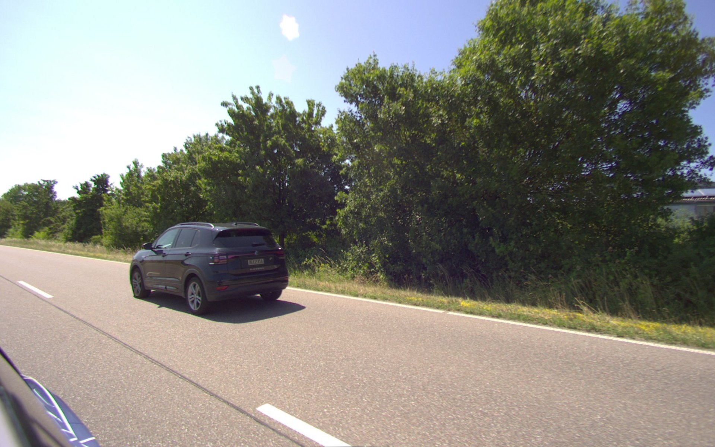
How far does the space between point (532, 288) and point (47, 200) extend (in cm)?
6082

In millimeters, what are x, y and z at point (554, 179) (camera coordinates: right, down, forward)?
(4603, -945, 8445)

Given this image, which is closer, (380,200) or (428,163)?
(428,163)

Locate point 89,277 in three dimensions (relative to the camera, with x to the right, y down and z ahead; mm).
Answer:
(-8483, 1729, 12031)

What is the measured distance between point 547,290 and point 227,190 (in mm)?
12847

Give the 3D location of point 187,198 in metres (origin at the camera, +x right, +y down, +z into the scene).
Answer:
(-10.22, -1.42, 23.06)

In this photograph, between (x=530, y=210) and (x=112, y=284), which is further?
(x=112, y=284)

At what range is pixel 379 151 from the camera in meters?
11.9

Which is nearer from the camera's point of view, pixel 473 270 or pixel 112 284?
pixel 473 270

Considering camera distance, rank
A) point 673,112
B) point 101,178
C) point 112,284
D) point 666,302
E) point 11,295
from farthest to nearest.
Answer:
point 101,178, point 112,284, point 11,295, point 673,112, point 666,302

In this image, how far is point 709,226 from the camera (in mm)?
8929

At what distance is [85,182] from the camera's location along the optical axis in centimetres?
3720

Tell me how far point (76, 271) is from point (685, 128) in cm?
1800

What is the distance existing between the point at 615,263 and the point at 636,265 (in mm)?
737

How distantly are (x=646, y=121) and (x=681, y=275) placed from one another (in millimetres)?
3017

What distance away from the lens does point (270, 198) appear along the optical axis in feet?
49.2

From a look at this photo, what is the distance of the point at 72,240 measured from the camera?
35.5 metres

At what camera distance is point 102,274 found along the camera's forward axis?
12544mm

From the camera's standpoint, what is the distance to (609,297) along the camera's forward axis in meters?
7.31

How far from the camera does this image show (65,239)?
121 ft

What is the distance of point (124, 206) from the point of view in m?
29.5

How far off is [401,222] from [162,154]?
1863 centimetres

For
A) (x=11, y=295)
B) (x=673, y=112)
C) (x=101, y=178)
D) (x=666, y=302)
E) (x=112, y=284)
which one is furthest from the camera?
(x=101, y=178)
